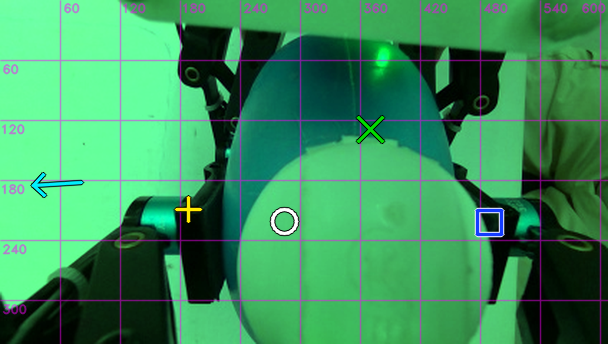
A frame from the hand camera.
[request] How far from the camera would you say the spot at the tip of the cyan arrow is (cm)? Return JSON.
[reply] {"estimate_cm": 25.4}
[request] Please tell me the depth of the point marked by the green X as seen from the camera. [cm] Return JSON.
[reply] {"estimate_cm": 7.0}
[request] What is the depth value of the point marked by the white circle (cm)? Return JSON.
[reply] {"estimate_cm": 5.8}
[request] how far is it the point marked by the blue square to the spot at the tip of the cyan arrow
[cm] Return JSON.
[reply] {"estimate_cm": 32.2}
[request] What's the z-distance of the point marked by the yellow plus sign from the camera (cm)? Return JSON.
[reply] {"estimate_cm": 7.8}
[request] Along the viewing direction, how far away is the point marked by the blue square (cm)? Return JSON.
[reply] {"estimate_cm": 8.0}
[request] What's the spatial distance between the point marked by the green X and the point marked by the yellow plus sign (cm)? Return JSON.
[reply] {"estimate_cm": 4.9}
